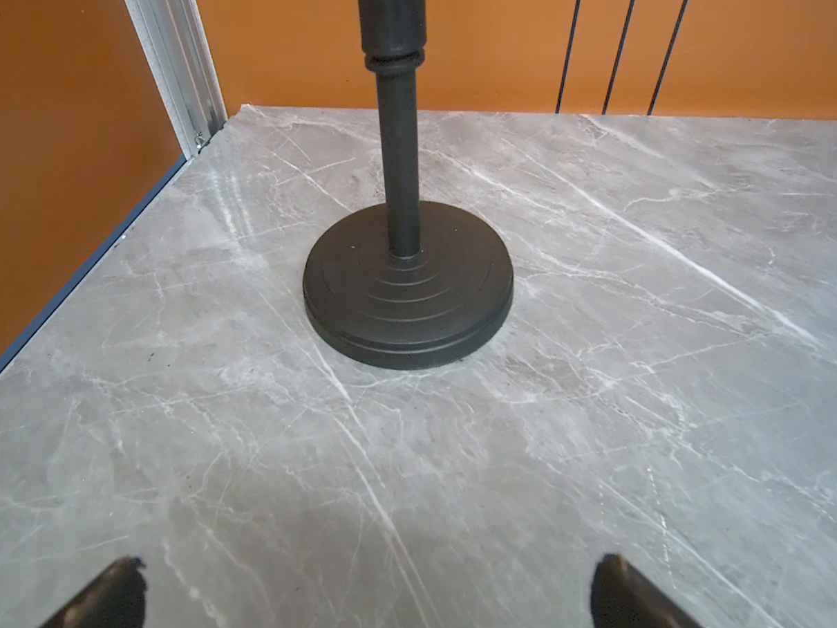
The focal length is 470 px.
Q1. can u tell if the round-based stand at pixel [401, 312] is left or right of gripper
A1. right

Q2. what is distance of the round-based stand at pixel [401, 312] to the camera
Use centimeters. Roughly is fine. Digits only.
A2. 22

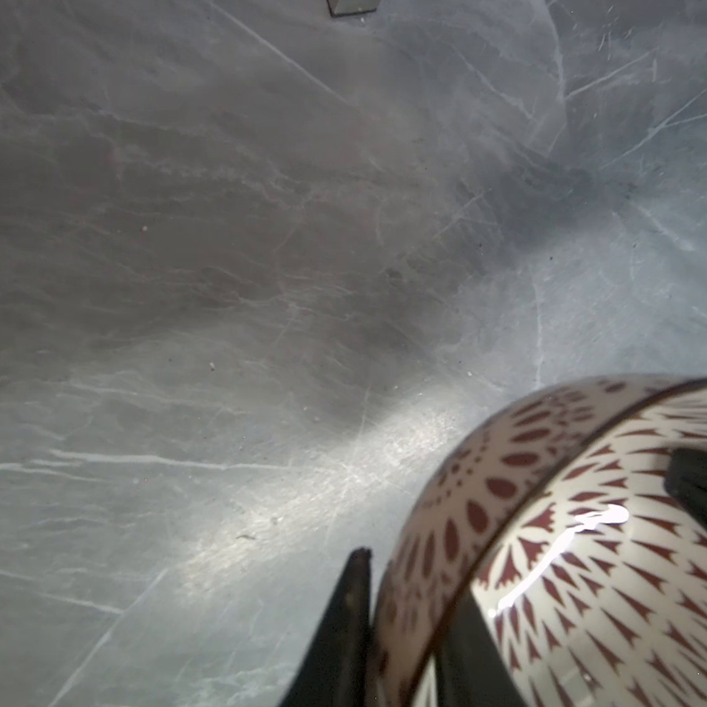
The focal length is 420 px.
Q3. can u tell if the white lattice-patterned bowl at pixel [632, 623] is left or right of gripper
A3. right

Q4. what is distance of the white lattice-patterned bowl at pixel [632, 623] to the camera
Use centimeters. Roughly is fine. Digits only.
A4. 12

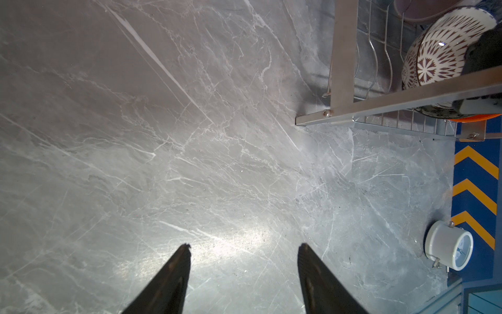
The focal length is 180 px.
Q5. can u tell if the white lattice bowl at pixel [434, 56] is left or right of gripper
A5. right

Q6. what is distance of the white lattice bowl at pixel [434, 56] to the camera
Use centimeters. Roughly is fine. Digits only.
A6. 27

